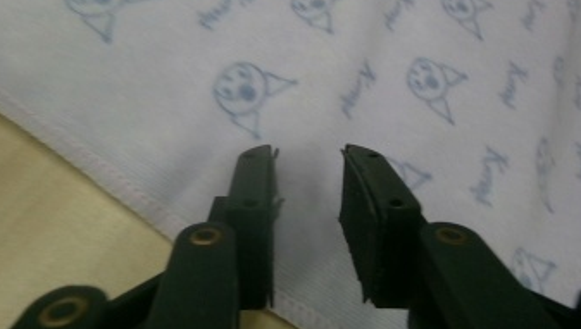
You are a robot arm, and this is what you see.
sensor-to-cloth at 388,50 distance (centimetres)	17
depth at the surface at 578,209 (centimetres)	17
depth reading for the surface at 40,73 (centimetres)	10
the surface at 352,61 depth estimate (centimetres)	16
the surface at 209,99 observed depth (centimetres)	12
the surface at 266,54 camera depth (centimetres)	14
